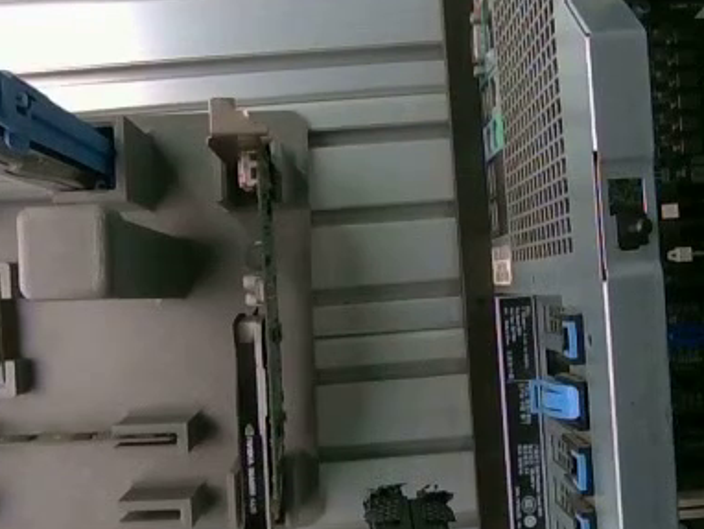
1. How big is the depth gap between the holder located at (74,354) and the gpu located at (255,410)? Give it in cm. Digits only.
7.6
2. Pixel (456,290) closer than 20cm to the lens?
no
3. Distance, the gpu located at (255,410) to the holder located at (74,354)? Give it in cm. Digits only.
12.6
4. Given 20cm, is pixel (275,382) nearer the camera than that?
no
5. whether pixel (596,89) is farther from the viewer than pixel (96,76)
no
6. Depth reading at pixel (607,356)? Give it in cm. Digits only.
19.7
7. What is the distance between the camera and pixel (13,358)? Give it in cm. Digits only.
35.4
